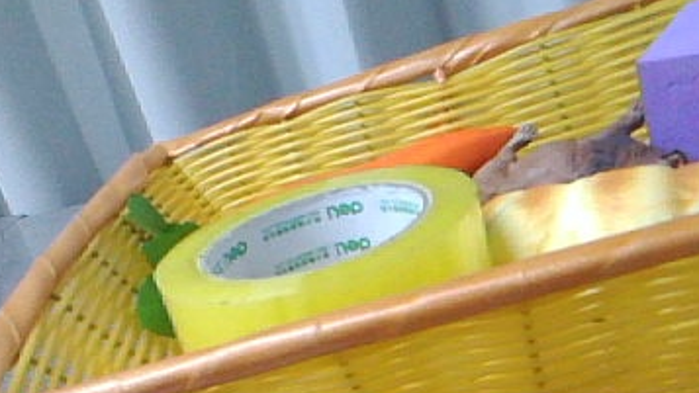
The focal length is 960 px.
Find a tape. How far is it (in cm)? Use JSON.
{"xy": [357, 229], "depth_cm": 35.5}
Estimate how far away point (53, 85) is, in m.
0.699
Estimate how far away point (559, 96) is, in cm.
44.9
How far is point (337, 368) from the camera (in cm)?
22.8
